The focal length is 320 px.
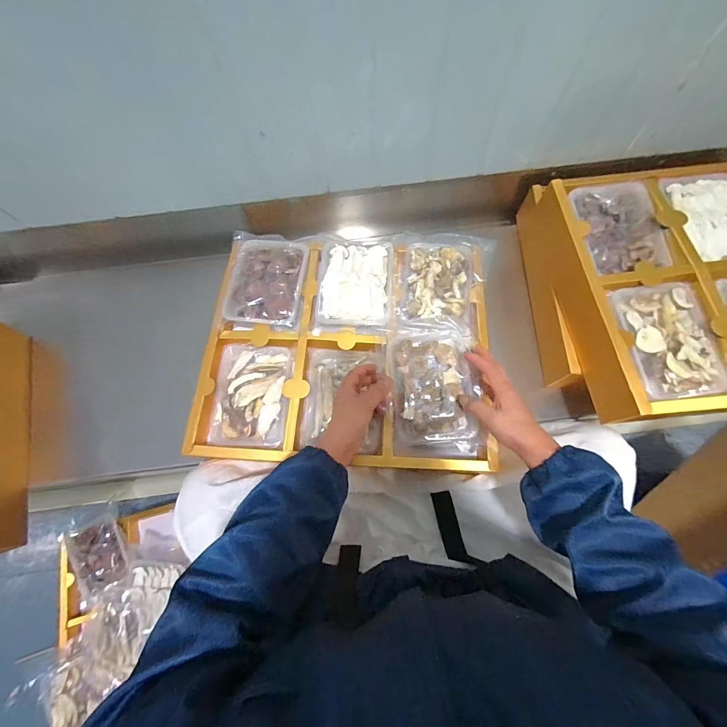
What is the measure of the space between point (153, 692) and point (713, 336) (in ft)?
2.32

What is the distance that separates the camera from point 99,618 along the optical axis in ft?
2.24

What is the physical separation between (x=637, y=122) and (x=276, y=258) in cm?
65.6

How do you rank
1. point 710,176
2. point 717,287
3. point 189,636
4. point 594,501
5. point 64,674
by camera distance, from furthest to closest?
point 64,674, point 710,176, point 717,287, point 594,501, point 189,636

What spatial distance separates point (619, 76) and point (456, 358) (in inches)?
19.35

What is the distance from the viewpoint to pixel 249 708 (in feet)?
0.66

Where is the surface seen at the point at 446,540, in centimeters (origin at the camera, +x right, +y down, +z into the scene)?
(13.4, 28.4, 52.0)

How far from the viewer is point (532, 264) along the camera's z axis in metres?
0.61

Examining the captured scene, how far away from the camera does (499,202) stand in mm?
711

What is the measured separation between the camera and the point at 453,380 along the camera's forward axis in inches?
18.47

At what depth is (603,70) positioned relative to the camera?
18.96 inches

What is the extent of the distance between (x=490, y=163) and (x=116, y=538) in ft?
3.68

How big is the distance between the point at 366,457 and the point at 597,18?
2.188 ft

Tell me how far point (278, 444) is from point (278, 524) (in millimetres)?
169

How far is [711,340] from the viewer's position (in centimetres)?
43.3

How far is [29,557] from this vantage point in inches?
32.52

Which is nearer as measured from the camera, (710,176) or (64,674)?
(710,176)

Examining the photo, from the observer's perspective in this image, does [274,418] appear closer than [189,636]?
No

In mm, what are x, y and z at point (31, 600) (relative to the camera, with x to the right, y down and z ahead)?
(-892, 637, 873)

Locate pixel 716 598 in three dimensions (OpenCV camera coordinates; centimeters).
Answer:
(29.8, 19.8, 27.4)

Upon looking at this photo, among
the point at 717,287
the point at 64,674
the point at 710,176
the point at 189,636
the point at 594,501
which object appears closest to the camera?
the point at 189,636

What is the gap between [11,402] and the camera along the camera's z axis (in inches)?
21.26

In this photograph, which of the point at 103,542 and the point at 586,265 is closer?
the point at 586,265
